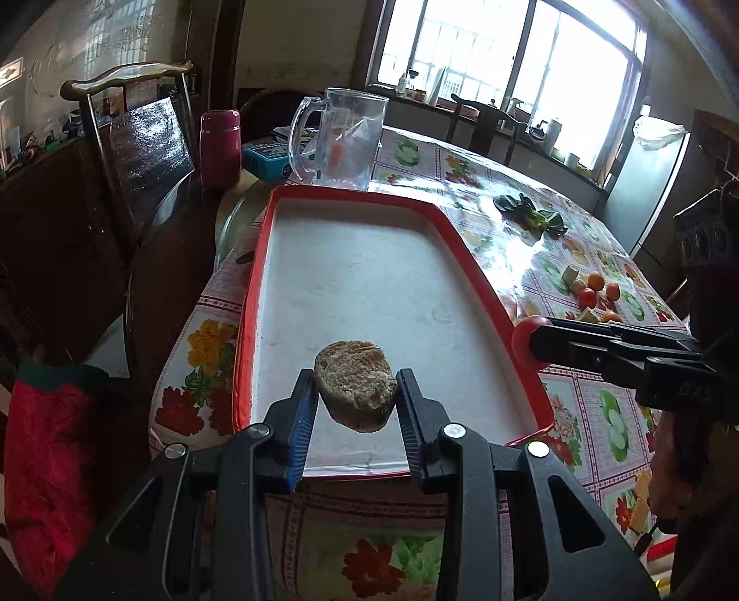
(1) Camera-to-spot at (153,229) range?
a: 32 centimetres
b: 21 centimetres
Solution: a
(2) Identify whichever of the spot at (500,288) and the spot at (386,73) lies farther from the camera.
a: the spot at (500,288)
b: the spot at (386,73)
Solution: b
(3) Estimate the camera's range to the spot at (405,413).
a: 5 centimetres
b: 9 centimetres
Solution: b
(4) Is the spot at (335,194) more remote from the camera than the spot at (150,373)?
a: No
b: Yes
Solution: b
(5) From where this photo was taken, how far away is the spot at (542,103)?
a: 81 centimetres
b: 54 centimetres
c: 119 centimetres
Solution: c
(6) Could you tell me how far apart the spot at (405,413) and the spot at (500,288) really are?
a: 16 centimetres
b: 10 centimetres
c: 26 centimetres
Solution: c
